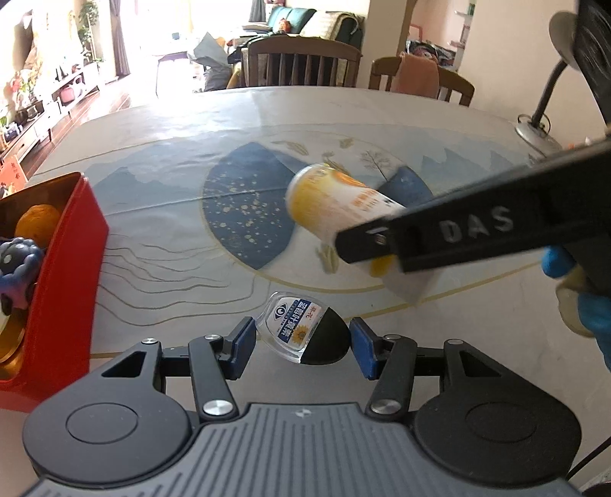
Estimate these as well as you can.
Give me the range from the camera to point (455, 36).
112 in.
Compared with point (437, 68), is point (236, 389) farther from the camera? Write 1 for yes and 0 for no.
0
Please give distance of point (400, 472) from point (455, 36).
192 in.
